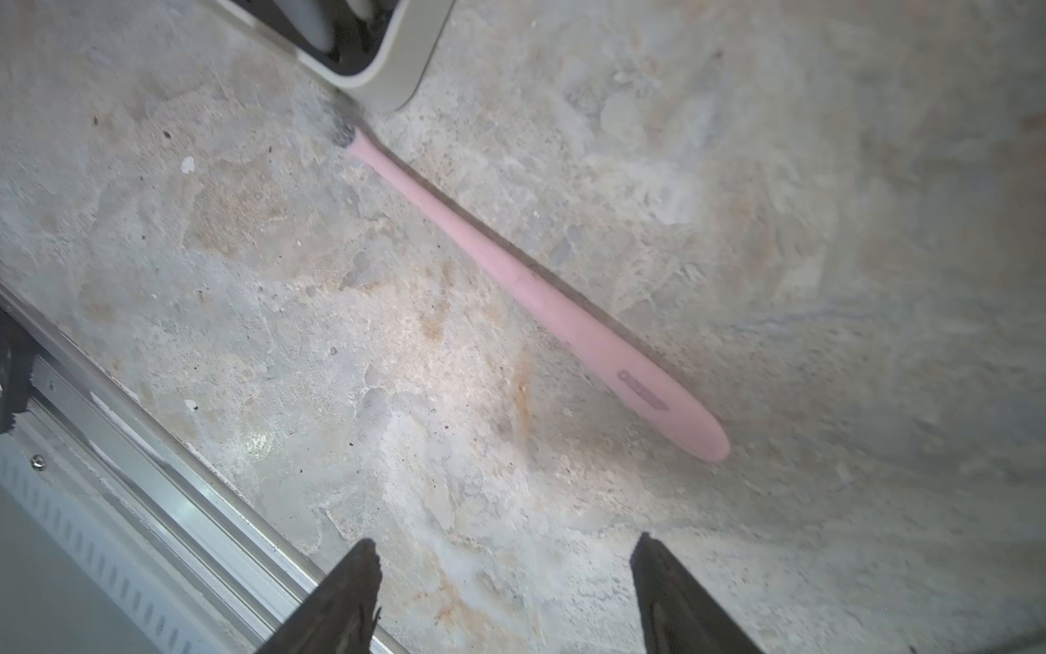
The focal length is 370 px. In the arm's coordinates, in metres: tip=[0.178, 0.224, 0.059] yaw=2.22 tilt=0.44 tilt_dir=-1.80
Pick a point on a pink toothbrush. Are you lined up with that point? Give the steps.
Pink toothbrush: pixel (655, 396)
Spot straight below the gripper: (546, 468)
Offset right in the image ~ 0.038 m
Offset up in the image ~ 0.030 m
Image right, in the arm's axes = (cos(yaw), sin(yaw)) = (cos(2.22), sin(2.22)) = (-0.605, 0.797)
Image up, in the arm's axes = (-sin(yaw), cos(yaw)) = (-0.797, -0.605)
Move = offset right * image right + offset up * image up = 0.038 * (-0.605, 0.797) + 0.030 * (-0.797, -0.605) = (-0.047, 0.012) m
Goal = tip + move = (0.178, 0.224) + (-0.047, 0.012) = (0.131, 0.236) m
Length of the move = sqrt((-0.047)**2 + 0.012**2) = 0.049 m
Lined up (within 0.02 m)? 0.049 >= 0.02, so no
